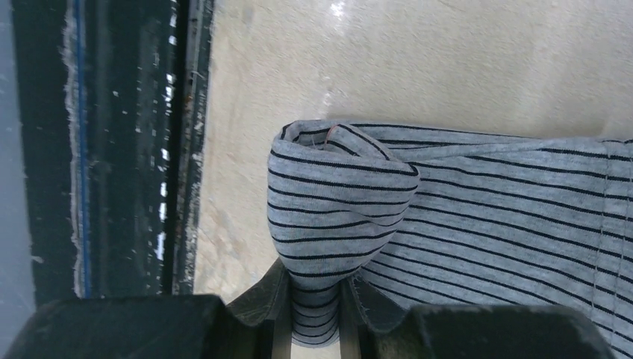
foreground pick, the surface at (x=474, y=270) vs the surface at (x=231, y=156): The surface at (x=474, y=270).
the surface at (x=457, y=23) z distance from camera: 120 mm.
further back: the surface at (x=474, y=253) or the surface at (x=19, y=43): The surface at (x=19, y=43).
